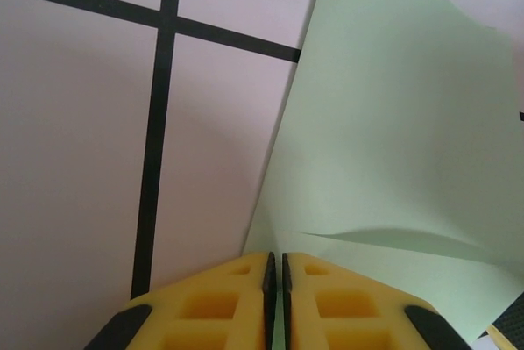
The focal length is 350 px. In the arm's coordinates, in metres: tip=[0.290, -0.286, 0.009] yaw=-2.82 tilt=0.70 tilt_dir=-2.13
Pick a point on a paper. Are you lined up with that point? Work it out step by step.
Paper: pixel (395, 179)
Spot straight below the gripper: (277, 267)
Gap right in the image ≈ 0.048 m
Gap up in the image ≈ 0.020 m
Image right, in the arm's axes = (cos(yaw), sin(yaw)) = (cos(-2.82), sin(-2.82)) = (-0.949, -0.316)
Image up, in the arm's axes = (-sin(yaw), cos(yaw)) = (0.316, -0.949)
Move = gap right × image right + gap up × image up = 0.048 × (-0.949, -0.316) + 0.020 × (0.316, -0.949) = (-0.039, -0.034) m
New position = tip + move = (0.290, -0.286) + (-0.039, -0.034) = (0.251, -0.320) m
Length of the move = √((-0.039)² + (-0.034)²) = 0.052 m
Lined up (within 0.02 m)? 0.052 ≥ 0.02, so no
